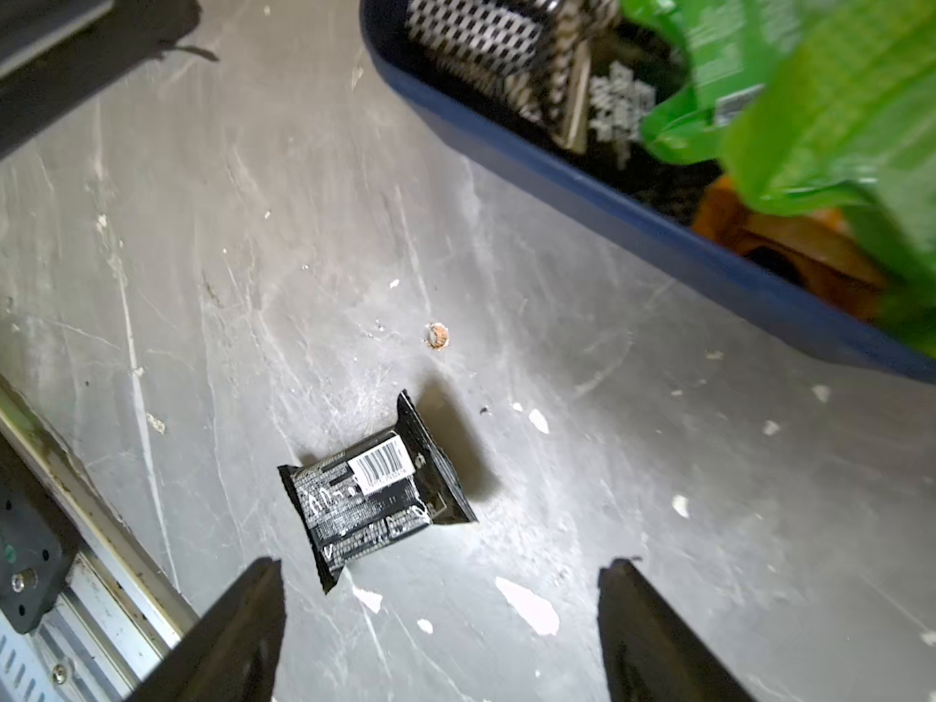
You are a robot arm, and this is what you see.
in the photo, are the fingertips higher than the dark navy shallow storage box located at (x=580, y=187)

no

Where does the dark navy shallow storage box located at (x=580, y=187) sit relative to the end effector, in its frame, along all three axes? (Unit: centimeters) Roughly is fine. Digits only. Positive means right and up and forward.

[+4, +6, +6]

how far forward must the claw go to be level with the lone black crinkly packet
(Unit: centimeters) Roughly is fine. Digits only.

7

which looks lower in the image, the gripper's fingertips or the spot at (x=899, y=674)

the spot at (x=899, y=674)

